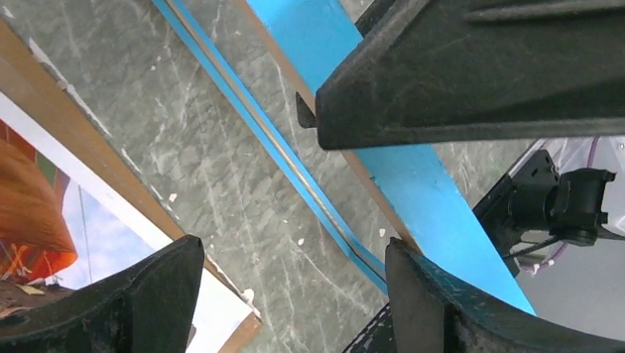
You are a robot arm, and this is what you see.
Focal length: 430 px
Q1. Less than 90 cm between the lens and the spot at column 115, row 262? Reply YES or NO.
A1. YES

Q2. Judging by depth only, is the spot at column 171, row 326 nearer to the viewer than the spot at column 498, row 326? Reply YES or NO.
A2. NO

Q3. is the spot at column 380, row 306 behind the spot at column 299, row 48 depth-wise
Reply YES or NO.
A3. YES

